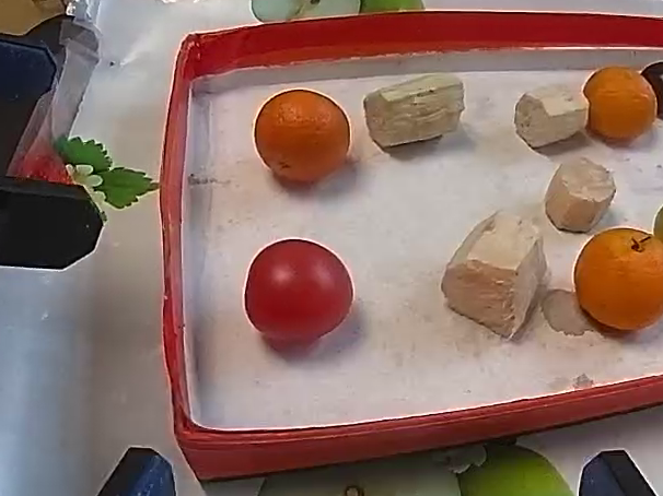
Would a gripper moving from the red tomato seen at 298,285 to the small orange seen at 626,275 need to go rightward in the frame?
Yes.

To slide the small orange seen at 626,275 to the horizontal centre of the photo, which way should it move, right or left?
Left.

